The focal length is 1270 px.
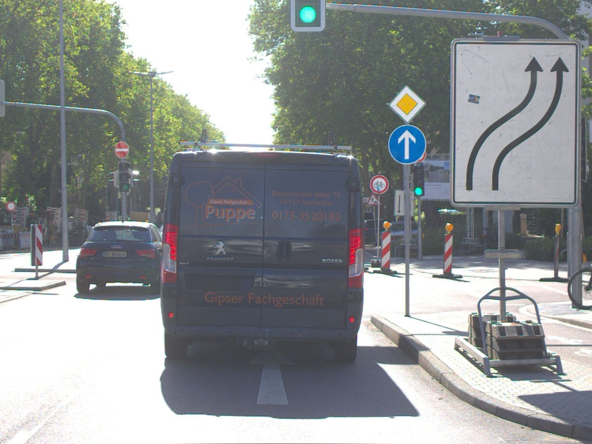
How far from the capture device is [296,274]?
12.2 meters

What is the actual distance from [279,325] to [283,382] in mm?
693

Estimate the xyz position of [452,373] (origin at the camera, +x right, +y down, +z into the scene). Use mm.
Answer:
(1467, 1409, 11934)

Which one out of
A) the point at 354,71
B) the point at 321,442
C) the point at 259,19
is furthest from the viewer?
the point at 259,19

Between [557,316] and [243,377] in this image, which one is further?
[557,316]

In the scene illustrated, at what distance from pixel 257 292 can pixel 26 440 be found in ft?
13.3

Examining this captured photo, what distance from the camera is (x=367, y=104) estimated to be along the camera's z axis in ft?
211

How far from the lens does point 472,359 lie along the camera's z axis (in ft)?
41.8

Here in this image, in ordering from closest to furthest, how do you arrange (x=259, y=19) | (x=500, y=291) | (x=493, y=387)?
1. (x=493, y=387)
2. (x=500, y=291)
3. (x=259, y=19)

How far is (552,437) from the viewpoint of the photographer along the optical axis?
8820 mm

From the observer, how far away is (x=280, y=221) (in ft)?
40.1

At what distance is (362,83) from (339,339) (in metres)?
51.8

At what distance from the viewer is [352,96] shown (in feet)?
207

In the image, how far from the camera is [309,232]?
12231 millimetres

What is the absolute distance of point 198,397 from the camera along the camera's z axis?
34.8 ft

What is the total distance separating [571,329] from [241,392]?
9052 mm

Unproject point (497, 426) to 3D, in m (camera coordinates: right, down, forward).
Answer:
(1.46, 1.48, 9.24)

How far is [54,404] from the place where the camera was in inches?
391

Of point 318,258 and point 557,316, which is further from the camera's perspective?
point 557,316

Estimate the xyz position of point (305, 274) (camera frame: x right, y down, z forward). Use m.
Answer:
(0.09, 0.50, 12.21)

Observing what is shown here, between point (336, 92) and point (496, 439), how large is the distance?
5647 cm

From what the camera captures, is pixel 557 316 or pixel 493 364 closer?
pixel 493 364

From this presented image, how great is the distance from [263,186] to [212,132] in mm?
838
